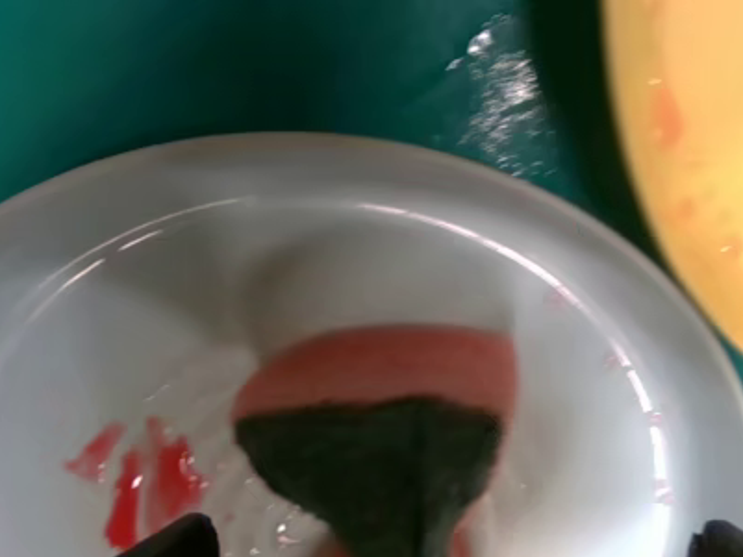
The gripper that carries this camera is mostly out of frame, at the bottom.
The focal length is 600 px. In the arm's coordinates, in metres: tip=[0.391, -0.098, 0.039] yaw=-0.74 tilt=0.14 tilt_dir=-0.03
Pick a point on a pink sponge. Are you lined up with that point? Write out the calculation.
Pink sponge: at (390, 461)
Spot straight below the gripper: (444, 506)
Error right in the picture ≈ -0.009 m
Error up in the picture ≈ 0.010 m
Picture right, in the arm's axes = (cos(yaw), sin(yaw)) = (cos(-0.74), sin(-0.74)) = (0.738, -0.674)
Picture up, in the arm's axes = (-sin(yaw), cos(yaw)) = (0.674, 0.738)
Move = error right · picture right + error up · picture up = -0.009 · (0.738, -0.674) + 0.010 · (0.674, 0.738) = (0.000, 0.013) m
Goal = tip + move = (0.391, -0.098) + (0.000, 0.013) = (0.391, -0.085) m
Length of the move = √(0.000² + 0.013²) = 0.013 m
Lined up (within 0.02 m)? 0.013 < 0.02, so yes
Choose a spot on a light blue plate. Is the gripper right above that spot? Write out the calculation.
Light blue plate: at (640, 461)
Spot straight below the gripper: (444, 506)
Error right in the picture ≈ 0.050 m
Error up in the picture ≈ -0.013 m (measured parallel to the ground, though from here the point appears above the landing spot)
Picture right, in the arm's axes = (cos(yaw), sin(yaw)) = (cos(-0.74), sin(-0.74)) = (0.738, -0.674)
Picture up, in the arm's axes = (-sin(yaw), cos(yaw)) = (0.674, 0.738)
Move = error right · picture right + error up · picture up = 0.050 · (0.738, -0.674) + (-0.013) · (0.674, 0.738) = (0.028, -0.043) m
Goal = tip + move = (0.391, -0.098) + (0.028, -0.043) = (0.419, -0.141) m
Length of the move = √(0.028² + (-0.043)²) = 0.051 m
Lined up (within 0.02 m)? 0.051 ≥ 0.02, so no
